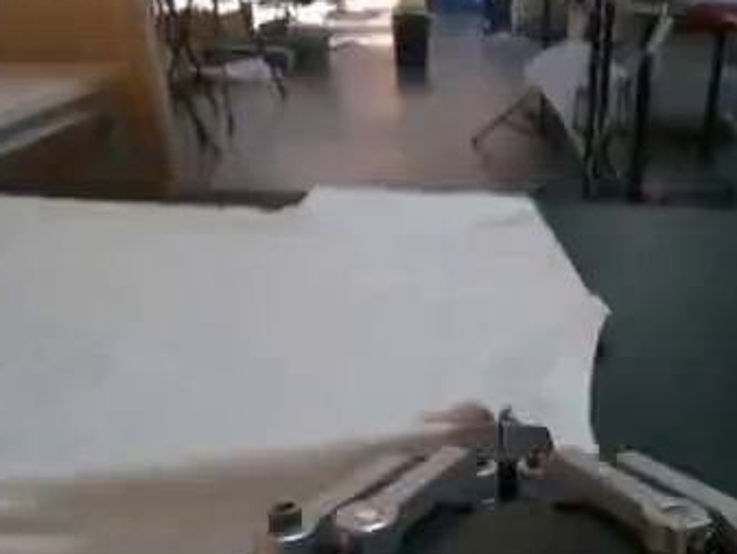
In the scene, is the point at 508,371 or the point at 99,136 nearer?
the point at 508,371

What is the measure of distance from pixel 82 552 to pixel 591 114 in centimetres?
220.4

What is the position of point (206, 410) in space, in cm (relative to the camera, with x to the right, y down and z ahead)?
(-8.1, 6.8, 38.2)

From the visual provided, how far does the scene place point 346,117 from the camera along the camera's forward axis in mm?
4088

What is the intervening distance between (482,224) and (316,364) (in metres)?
0.22

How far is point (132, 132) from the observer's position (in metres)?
1.29

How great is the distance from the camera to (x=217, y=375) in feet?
1.35

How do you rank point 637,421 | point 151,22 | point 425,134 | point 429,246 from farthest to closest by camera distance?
point 425,134, point 151,22, point 429,246, point 637,421

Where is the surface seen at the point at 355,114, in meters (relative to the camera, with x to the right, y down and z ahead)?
(-0.062, -0.931, 4.127)

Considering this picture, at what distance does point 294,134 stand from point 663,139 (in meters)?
1.92

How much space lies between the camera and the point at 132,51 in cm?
116.1

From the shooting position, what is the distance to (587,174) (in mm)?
2341

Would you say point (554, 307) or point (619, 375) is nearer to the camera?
point (619, 375)

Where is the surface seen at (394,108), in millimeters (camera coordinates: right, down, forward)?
(166, -989, 4187)

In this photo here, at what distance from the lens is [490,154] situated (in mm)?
3341

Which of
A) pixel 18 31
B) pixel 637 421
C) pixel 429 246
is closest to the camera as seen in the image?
pixel 637 421

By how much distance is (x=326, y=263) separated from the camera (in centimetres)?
53.0

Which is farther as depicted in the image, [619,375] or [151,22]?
[151,22]

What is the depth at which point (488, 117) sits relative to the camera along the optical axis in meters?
3.93

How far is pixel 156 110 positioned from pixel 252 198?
0.60 metres

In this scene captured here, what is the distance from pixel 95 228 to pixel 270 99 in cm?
407.6

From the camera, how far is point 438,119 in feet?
12.95

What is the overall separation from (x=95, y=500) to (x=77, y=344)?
0.16 m
